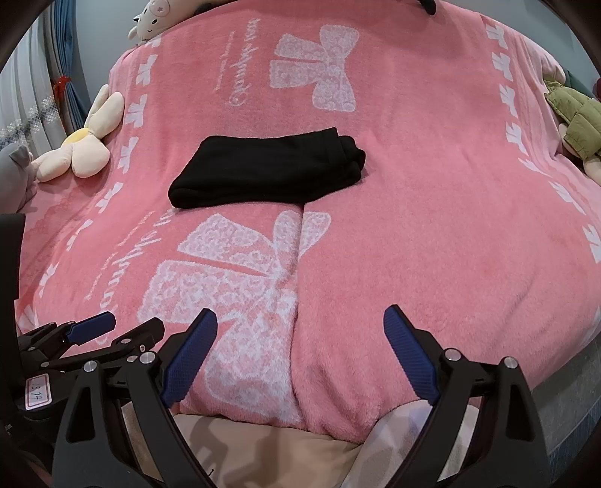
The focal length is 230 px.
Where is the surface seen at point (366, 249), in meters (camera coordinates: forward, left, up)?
(0.237, -0.070, -0.001)

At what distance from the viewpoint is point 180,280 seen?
0.231m

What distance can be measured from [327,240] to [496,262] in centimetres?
19.7

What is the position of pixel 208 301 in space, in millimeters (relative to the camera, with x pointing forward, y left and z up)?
(211, 90, -53)

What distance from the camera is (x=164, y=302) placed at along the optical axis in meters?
0.212

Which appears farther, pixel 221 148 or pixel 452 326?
pixel 221 148

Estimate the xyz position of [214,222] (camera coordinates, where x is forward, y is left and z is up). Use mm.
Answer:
(308, 121, 36)

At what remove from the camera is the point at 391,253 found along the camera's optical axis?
0.223 m

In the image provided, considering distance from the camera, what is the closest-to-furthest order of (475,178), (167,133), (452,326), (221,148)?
1. (452,326)
2. (475,178)
3. (221,148)
4. (167,133)

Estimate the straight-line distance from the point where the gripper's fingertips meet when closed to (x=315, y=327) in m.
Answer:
0.066

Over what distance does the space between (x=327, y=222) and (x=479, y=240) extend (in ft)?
0.628

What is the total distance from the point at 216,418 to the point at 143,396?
153 millimetres

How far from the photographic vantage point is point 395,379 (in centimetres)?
14.8

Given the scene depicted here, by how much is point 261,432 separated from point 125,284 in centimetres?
24.0

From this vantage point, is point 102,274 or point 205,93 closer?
point 102,274

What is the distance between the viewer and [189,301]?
0.212m

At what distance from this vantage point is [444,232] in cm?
22.6

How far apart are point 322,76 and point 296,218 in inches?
15.62

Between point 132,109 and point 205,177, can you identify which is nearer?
point 205,177

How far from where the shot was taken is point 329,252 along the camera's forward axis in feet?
0.813

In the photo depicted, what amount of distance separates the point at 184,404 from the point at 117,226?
0.373 meters

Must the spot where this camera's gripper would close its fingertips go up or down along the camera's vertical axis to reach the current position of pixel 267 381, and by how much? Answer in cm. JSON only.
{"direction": "down", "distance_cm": 7.1}

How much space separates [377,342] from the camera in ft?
0.548

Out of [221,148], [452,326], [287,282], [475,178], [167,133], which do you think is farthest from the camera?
[167,133]

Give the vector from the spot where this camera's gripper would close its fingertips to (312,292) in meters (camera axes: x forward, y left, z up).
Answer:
(0.083, -0.010, -0.005)

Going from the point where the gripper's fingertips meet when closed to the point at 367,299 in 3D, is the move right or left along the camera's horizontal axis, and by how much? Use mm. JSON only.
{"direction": "right", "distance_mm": 58}

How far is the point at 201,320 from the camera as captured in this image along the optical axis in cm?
9.4
